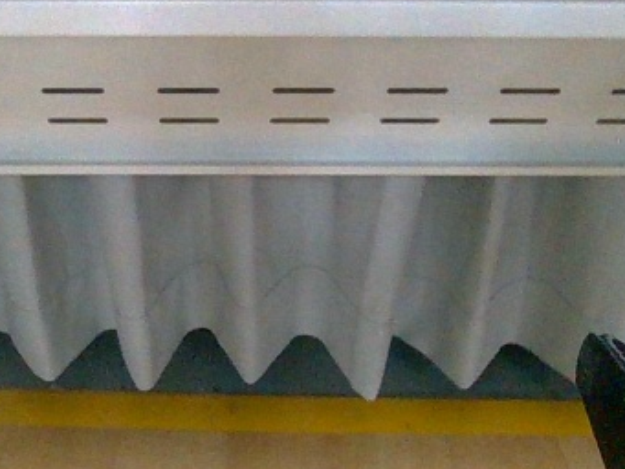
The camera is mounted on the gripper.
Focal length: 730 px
Find the depth of point (393,310).
A. 13.8 inches B. 29.8 inches
=> B
Tell me if point (466,103) is farther away than point (433,202).
A. No B. Yes
=> A
How far does point (534,283) lie from the point of view of this shot?
A. 31.4 inches B. 65.5 inches
=> A
What's the camera depth reading for point (43,264)?
A. 39.5 inches B. 19.1 inches C. 27.5 inches D. 56.9 inches
=> C
If I'm looking through this camera, how far away is point (217,338)?
A. 17.8 inches B. 31.0 inches C. 10.2 inches
=> B
